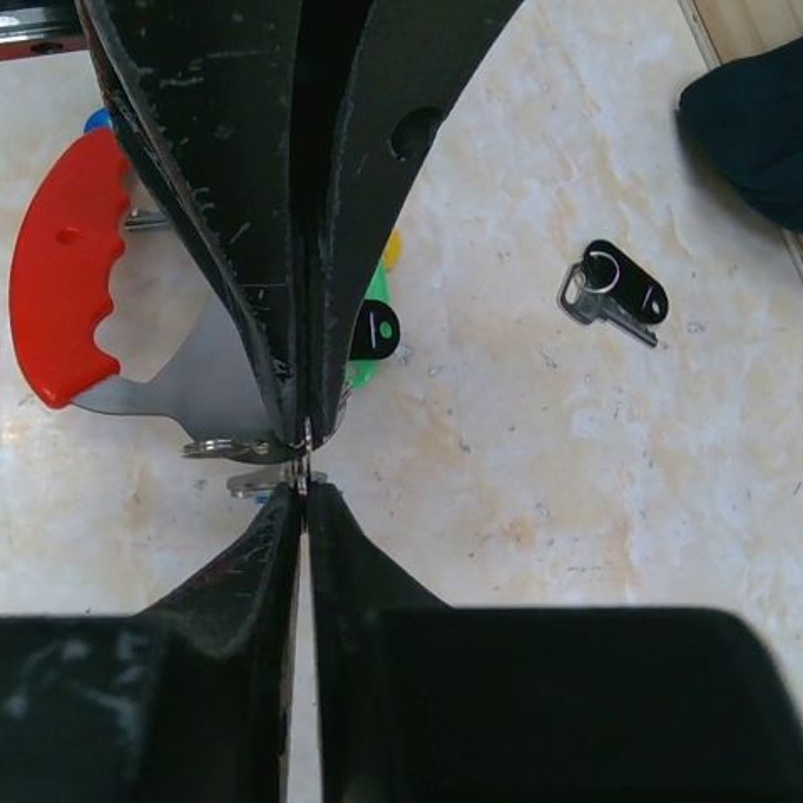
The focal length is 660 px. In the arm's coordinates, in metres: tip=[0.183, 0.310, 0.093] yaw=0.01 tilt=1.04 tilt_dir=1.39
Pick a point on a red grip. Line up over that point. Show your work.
Red grip: at (69, 243)
Where the gripper would land: (236, 496)
Error right in the image ≈ -0.057 m
Error up in the image ≈ 0.070 m
Image right, in the arm's axes = (cos(yaw), sin(yaw)) = (cos(0.01), sin(0.01)) = (1.000, 0.010)
Image up, in the arm's axes = (-sin(yaw), cos(yaw)) = (-0.010, 1.000)
Move = error right × image right + error up × image up = -0.057 × (1.000, 0.010) + 0.070 × (-0.010, 1.000) = (-0.058, 0.069) m
New position = tip + move = (0.183, 0.310) + (-0.058, 0.069) = (0.125, 0.379) m
Length of the move = √((-0.058)² + 0.069²) = 0.090 m
Already lined up (within 0.02 m)? 0.090 ≥ 0.02, so no
